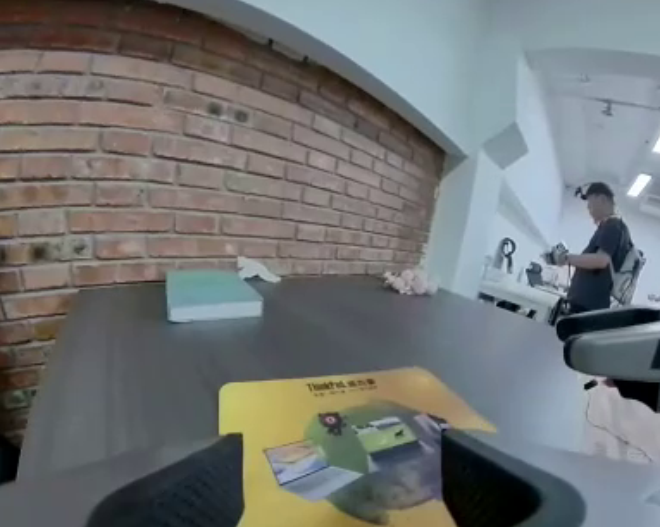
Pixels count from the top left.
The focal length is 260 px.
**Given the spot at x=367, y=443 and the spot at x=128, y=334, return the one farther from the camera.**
The spot at x=128, y=334.

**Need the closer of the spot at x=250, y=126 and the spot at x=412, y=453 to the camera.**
The spot at x=412, y=453.

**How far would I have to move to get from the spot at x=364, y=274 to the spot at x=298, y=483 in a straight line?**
36.6in.

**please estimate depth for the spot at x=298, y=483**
6.0in.

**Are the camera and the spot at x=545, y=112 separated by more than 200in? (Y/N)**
N.

